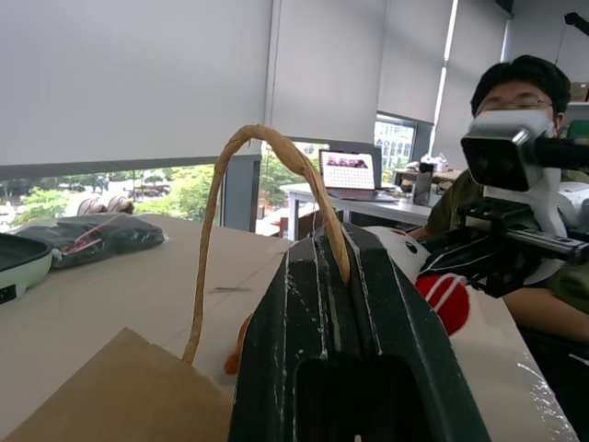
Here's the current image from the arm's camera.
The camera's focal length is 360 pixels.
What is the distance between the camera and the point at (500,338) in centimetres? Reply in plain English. Depth: 45.1 centimetres.
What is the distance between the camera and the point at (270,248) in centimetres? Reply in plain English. Depth: 71.2 centimetres.
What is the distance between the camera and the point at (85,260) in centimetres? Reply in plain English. Depth: 53.9 centimetres.
